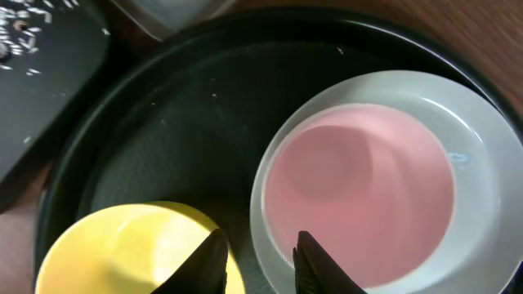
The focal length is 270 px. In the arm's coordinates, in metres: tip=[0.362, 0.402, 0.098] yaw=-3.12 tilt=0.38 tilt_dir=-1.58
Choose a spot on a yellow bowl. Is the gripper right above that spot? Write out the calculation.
Yellow bowl: at (117, 254)
Going straight down, the gripper lands at: (258, 190)
Offset right in the image ≈ -0.105 m
Offset up in the image ≈ -0.050 m
Image right, in the arm's axes = (cos(yaw), sin(yaw)) = (cos(-3.12), sin(-3.12)) = (-1.000, -0.022)
Image up, in the arm's axes = (-sin(yaw), cos(yaw)) = (0.022, -1.000)
Move = offset right × image right + offset up × image up = -0.105 × (-1.000, -0.022) + (-0.050) × (0.022, -1.000) = (0.104, 0.052) m
New position = tip + move = (0.362, 0.402) + (0.104, 0.052) = (0.466, 0.454) m
Distance to move = √(0.104² + 0.052²) = 0.116 m
Lined up (within 0.02 m)? 0.116 ≥ 0.02, so no
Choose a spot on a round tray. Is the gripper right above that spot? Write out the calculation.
Round tray: at (169, 141)
Going straight down, the gripper lands at: (258, 190)
Offset right in the image ≈ -0.066 m
Offset up in the image ≈ 0.033 m
Image right, in the arm's axes = (cos(yaw), sin(yaw)) = (cos(-3.12), sin(-3.12)) = (-1.000, -0.022)
Image up, in the arm's axes = (-sin(yaw), cos(yaw)) = (0.022, -1.000)
Move = offset right × image right + offset up × image up = -0.066 × (-1.000, -0.022) + 0.033 × (0.022, -1.000) = (0.067, -0.032) m
New position = tip + move = (0.362, 0.402) + (0.067, -0.032) = (0.429, 0.370) m
Distance to move = √(0.067² + (-0.032)²) = 0.074 m
Lined up (within 0.02 m)? 0.074 ≥ 0.02, so no
